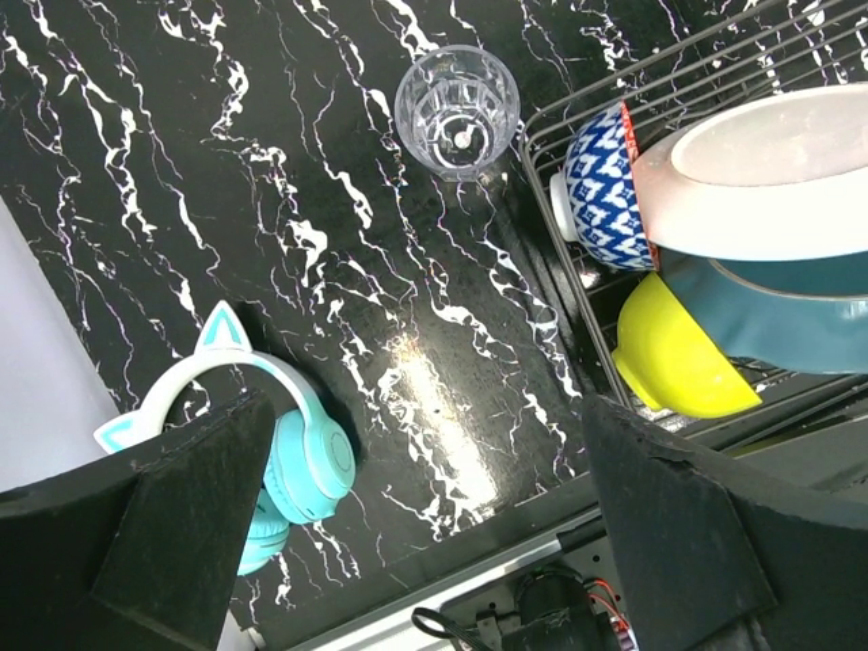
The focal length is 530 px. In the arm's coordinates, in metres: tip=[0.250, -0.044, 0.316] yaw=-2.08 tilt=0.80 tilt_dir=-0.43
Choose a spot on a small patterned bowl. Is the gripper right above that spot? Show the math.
Small patterned bowl: pixel (594, 206)
Spot straight below the gripper: (460, 329)
Offset right in the image ≈ 0.084 m
Offset up in the image ≈ 0.084 m
Image right, in the arm's axes = (cos(yaw), sin(yaw)) = (cos(-2.08), sin(-2.08)) = (-0.487, -0.873)
Image up, in the arm's axes = (-sin(yaw), cos(yaw)) = (0.873, -0.487)
Move = offset right × image right + offset up × image up = 0.084 × (-0.487, -0.873) + 0.084 × (0.873, -0.487) = (0.032, -0.114) m
Target = tip + move = (0.250, -0.044) + (0.032, -0.114) = (0.282, -0.158) m
Distance to move = √(0.032² + (-0.114)²) = 0.118 m
Lined up (within 0.02 m)? 0.118 ≥ 0.02, so no
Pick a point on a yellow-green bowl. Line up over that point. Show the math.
Yellow-green bowl: pixel (673, 366)
Spot straight below the gripper: (460, 329)
Offset right in the image ≈ 0.136 m
Offset up in the image ≈ -0.014 m
Image right, in the arm's axes = (cos(yaw), sin(yaw)) = (cos(-2.08), sin(-2.08)) = (-0.487, -0.873)
Image up, in the arm's axes = (-sin(yaw), cos(yaw)) = (0.873, -0.487)
Move = offset right × image right + offset up × image up = 0.136 × (-0.487, -0.873) + (-0.014) × (0.873, -0.487) = (-0.078, -0.112) m
Target = tip + move = (0.250, -0.044) + (-0.078, -0.112) = (0.172, -0.156) m
Distance to move = √((-0.078)² + (-0.112)²) = 0.136 m
Lined up to begin with (within 0.02 m)? 0.136 ≥ 0.02, so no
